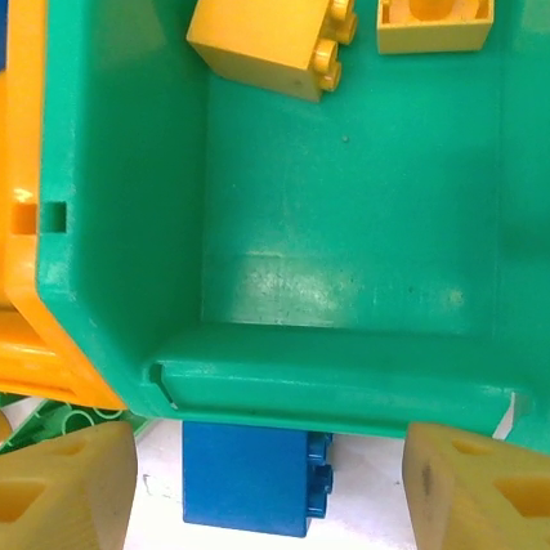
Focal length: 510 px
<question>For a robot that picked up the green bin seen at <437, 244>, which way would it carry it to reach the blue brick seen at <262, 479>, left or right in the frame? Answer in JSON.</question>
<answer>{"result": "left"}</answer>
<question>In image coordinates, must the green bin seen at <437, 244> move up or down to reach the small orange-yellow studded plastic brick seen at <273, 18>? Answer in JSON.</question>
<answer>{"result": "up"}</answer>
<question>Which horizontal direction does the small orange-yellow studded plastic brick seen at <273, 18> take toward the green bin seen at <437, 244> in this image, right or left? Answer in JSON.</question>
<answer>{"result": "right"}</answer>
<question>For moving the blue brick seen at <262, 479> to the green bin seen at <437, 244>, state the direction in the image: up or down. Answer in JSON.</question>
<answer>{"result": "up"}</answer>
